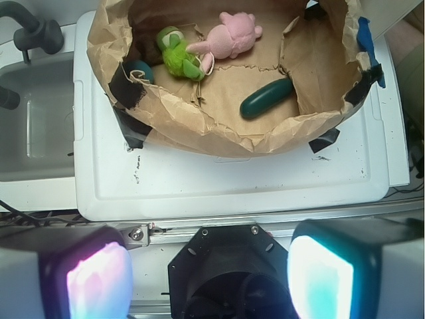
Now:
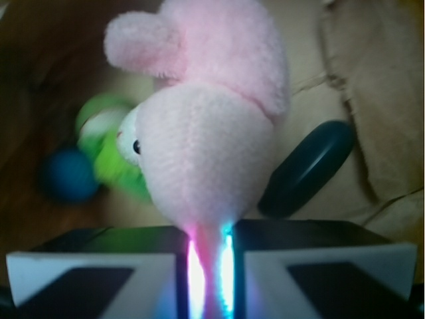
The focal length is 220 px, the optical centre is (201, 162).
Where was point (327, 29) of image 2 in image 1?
[283, 46]
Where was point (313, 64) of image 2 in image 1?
[273, 60]
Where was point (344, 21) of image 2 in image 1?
[293, 45]
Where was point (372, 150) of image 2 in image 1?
[292, 106]
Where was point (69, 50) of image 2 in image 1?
[156, 14]
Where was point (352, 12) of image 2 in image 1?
[297, 42]
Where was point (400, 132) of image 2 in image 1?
[308, 101]
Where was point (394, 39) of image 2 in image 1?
[315, 59]
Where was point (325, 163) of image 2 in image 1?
[267, 97]
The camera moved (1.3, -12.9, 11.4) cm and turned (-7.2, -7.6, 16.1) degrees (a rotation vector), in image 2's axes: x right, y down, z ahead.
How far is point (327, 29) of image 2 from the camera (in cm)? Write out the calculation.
In image 1: (283, 46)
Lens distortion: too large to triangulate
Depth ≈ 12.6 cm
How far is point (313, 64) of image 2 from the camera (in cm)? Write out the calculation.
In image 1: (273, 60)
Lens distortion: small
Without the rotation = (273, 60) rotated by (7.2, 7.6, -16.1) degrees = (274, -5)
Shift in y = -5 − 64 = -69 px
Pixels from centre = -5 − 162 = -167 px
Depth = (focal length × move down − pixels from centre × move ahead) ÷ shift = (220 × (-12.9) − (-167) × 11.4) ÷ (-69) = (-2838 − (-1903.8)) ÷ (-69) = -934.2 ÷ (-69) = 13.5 cm
